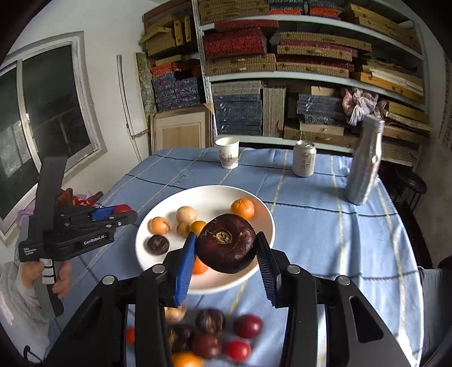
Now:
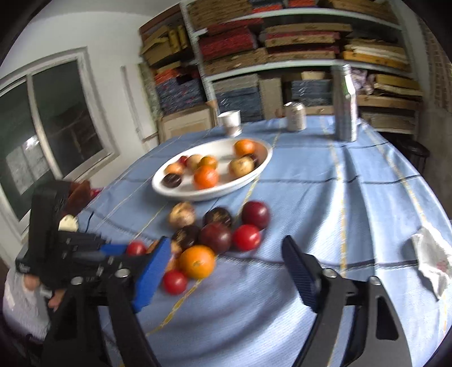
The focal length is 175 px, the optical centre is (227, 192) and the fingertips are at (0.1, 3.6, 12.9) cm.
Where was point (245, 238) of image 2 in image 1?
[236, 355]
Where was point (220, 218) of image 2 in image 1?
[212, 325]
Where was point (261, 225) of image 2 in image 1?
[253, 337]
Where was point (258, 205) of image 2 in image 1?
[252, 319]
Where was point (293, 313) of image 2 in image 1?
out of view
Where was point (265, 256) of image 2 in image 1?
[253, 362]
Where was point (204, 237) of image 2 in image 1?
[197, 348]
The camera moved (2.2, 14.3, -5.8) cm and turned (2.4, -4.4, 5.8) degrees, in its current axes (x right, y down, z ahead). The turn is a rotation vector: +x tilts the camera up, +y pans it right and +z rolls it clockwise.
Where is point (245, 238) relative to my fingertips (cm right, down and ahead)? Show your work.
In image 1: (236, 355)
Lens distortion: too large to triangulate
Depth ≈ 18.6 cm
Right of the camera ≈ 2.0 cm
Down from the camera ≈ 5.1 cm
Offset = (right, down, depth) - fingertips = (2.0, 5.1, 18.6) - (0.1, 3.6, 12.9) = (1.9, 1.5, 5.7) cm
Between the fingers? no
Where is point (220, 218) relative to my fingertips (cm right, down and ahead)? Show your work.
In image 1: (212, 325)
Lens distortion: too large to triangulate
Depth ≈ 22.7 cm
Right of the camera = (x - centre x) × depth / focal length = (220 - 227) × 22.7 / 175 = -0.9 cm
Down from the camera = (y - centre y) × depth / focal length = (218 - 192) × 22.7 / 175 = 3.4 cm
Offset = (right, down, depth) - fingertips = (-0.9, 3.4, 22.7) - (0.1, 3.6, 12.9) = (-1.0, -0.2, 9.8) cm
Between the fingers? no
